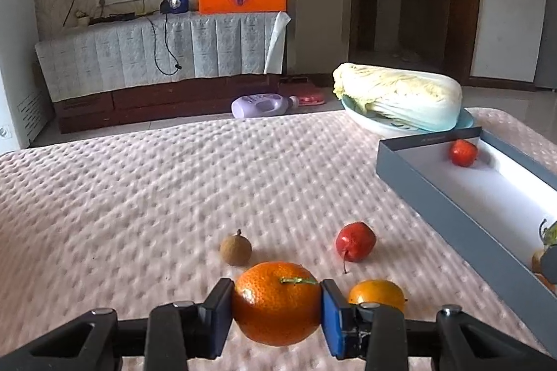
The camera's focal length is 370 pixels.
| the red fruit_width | 1.3 in |
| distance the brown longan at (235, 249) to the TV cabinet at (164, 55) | 61.6 in |
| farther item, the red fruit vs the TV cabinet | the TV cabinet |
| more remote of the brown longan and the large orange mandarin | the brown longan |
